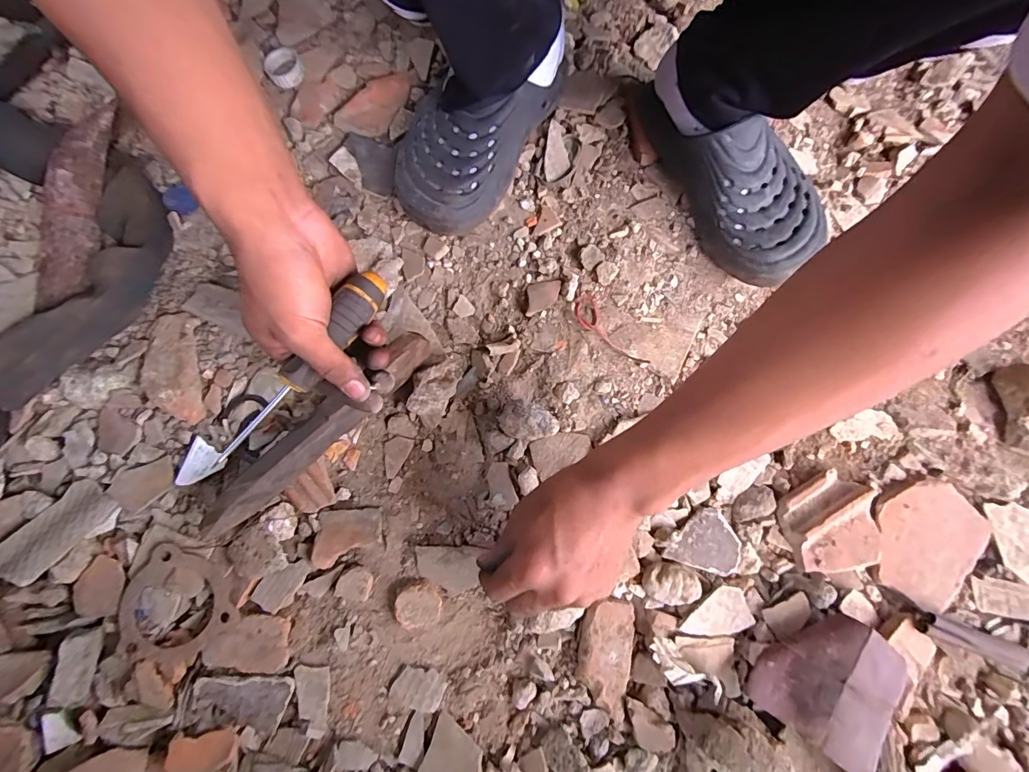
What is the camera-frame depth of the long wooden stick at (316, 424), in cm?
39.6
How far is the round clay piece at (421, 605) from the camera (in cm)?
38.4
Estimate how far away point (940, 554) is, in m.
0.397
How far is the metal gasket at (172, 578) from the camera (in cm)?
37.0
